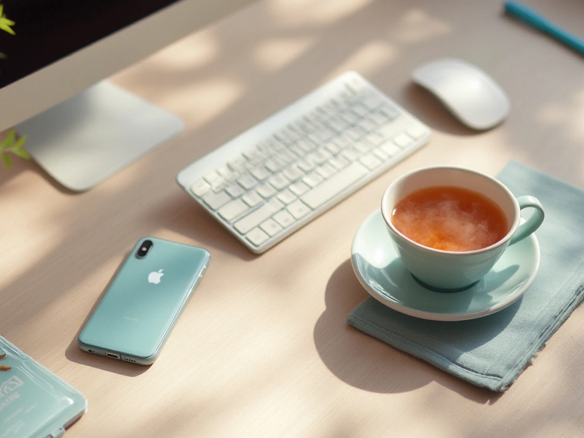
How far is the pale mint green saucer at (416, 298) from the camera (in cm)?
71.7
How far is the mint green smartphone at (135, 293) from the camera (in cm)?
73.8
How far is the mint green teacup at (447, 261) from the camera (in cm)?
68.8
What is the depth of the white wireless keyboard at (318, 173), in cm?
87.8
